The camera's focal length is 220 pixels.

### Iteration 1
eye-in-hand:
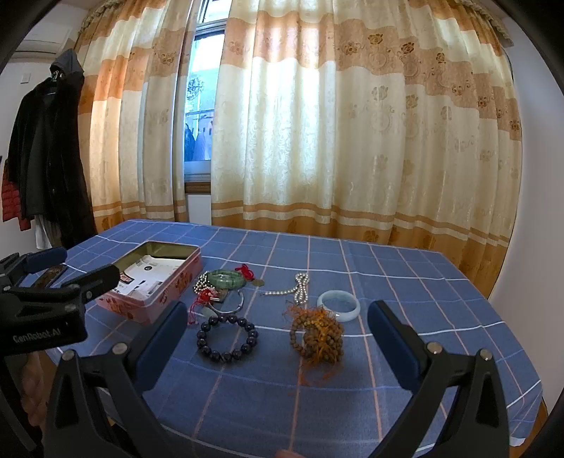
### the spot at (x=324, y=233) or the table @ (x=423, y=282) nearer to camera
table @ (x=423, y=282)


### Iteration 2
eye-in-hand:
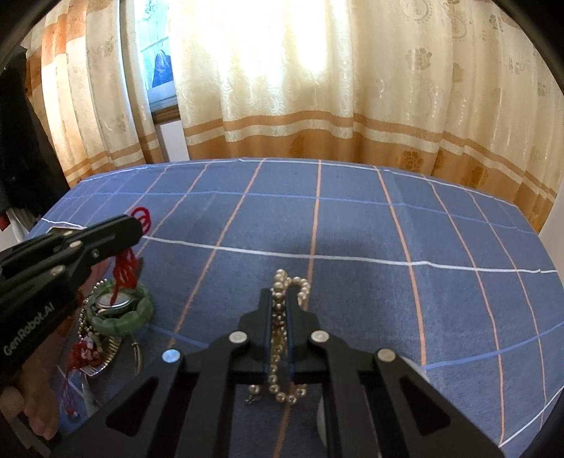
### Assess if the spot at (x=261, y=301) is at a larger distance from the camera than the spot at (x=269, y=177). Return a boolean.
false


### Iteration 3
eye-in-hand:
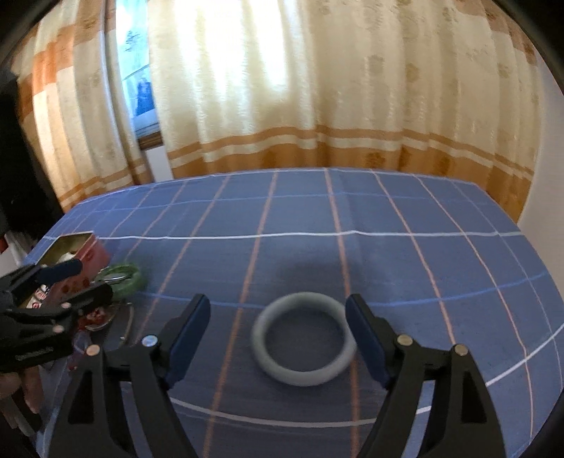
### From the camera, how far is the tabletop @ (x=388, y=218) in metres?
0.241

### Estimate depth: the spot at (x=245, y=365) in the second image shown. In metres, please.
0.067

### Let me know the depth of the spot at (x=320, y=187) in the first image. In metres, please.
0.882


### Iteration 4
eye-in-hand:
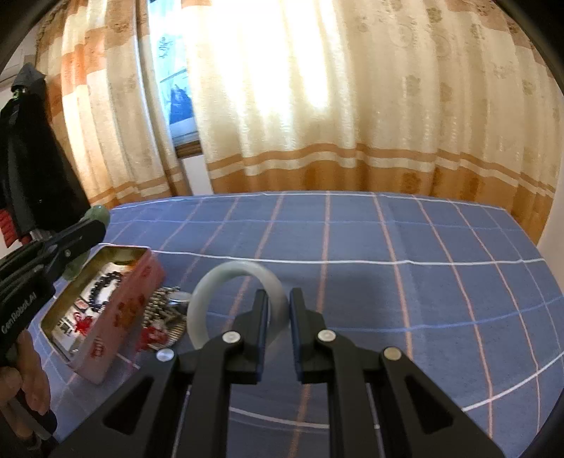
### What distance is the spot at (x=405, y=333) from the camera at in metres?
0.160

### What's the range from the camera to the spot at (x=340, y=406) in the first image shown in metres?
0.168


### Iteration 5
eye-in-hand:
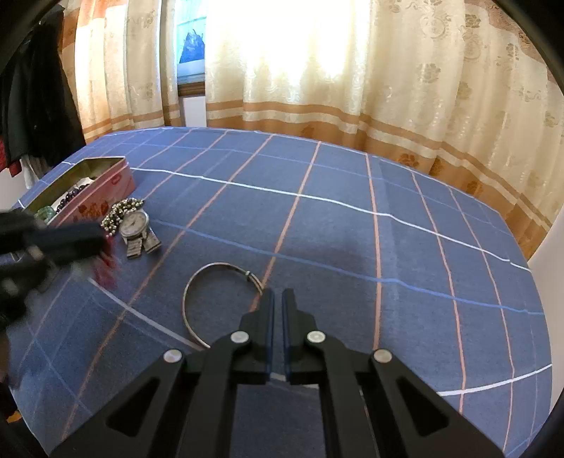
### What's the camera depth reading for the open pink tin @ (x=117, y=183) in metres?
0.208

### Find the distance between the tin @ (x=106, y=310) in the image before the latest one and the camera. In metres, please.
0.173

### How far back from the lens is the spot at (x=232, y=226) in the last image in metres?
0.197

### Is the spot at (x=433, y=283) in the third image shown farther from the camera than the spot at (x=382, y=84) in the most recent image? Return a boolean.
false

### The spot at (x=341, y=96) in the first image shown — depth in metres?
0.724

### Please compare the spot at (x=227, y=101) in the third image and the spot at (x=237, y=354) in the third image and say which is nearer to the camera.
spot at (x=237, y=354) in the third image

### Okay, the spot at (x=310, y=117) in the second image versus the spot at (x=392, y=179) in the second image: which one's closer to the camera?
spot at (x=392, y=179) in the second image

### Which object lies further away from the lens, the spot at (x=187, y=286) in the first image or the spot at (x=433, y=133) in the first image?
spot at (x=433, y=133) in the first image

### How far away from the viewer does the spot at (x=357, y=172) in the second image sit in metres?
0.282

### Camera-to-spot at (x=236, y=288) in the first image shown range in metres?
0.365

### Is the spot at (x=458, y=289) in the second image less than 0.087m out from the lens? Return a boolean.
false

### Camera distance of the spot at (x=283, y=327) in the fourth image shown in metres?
0.112

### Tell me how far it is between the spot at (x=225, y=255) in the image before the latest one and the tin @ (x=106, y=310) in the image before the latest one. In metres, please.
0.176

